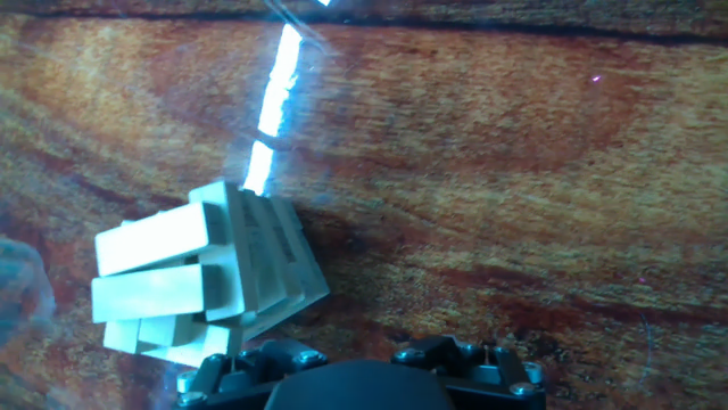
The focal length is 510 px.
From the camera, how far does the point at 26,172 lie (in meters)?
0.483

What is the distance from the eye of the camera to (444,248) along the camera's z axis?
333mm

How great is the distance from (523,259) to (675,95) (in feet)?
0.416

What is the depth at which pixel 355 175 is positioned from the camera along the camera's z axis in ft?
1.188

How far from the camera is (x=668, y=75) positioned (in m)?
0.299

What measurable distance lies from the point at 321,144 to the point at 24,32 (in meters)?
0.360

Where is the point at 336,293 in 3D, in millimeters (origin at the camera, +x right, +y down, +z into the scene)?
(-22, 64, 356)

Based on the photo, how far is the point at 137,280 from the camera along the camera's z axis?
28.7 cm

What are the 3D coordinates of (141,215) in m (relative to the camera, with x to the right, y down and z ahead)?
(-0.187, 0.013, 0.427)

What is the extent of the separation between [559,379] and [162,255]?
236 mm

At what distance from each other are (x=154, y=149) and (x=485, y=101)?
273 millimetres

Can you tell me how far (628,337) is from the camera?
28.9 centimetres

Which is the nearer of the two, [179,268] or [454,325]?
[179,268]

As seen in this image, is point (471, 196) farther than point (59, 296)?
No

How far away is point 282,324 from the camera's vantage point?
1.206 ft

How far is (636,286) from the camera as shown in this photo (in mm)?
291

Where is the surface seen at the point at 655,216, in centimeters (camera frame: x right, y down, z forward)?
(16.3, 0.9, 29.1)

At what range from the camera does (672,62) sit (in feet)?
0.980

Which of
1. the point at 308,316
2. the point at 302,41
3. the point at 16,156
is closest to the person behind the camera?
the point at 308,316

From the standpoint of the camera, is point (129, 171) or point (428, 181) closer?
point (428, 181)

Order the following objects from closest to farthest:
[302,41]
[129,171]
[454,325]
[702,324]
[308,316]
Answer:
[702,324] → [454,325] → [308,316] → [302,41] → [129,171]

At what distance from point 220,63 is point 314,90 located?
0.092 metres

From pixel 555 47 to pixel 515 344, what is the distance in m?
0.185
